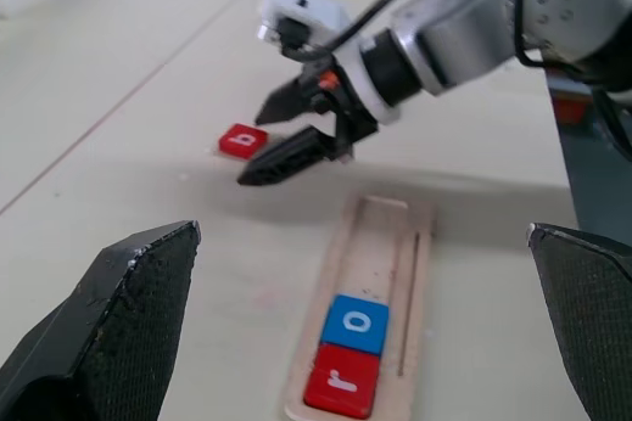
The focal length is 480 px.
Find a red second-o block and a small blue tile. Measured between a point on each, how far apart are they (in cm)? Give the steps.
Red second-o block: at (242, 140), depth ≈ 36.7 cm
Small blue tile: at (357, 323), depth ≈ 25.0 cm
Difference in the image plane ≈ 13.5 cm
Depth difference = 36.7 - 25.0 = 11.7 cm
Total distance = sqrt(difference in the image plane^2 + depth difference^2) = sqrt(13.5^2 + 11.7^2) = 17.9 cm
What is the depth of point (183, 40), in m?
0.502
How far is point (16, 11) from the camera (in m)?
0.524
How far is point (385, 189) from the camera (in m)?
0.339
